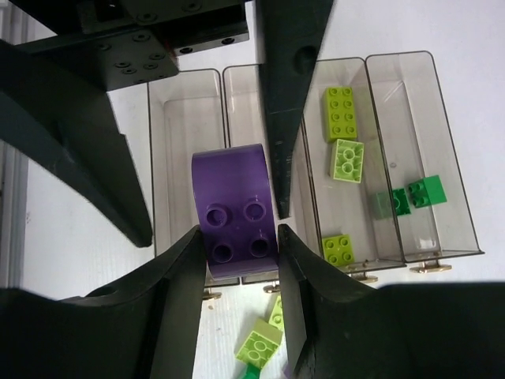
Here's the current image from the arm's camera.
**Question:** Sweeping your eyes across this photo in one direction, from which side, left or right, should you start so that the green brick at pixel (339, 102) is seen before the purple lego at pixel (230, 177)?
**Answer:** Right

**Question:** A horizontal scan of the image sees the green brick at pixel (339, 102) before the purple lego at pixel (230, 177). At which edge, left or right, does the scan finish?
**Answer:** Left

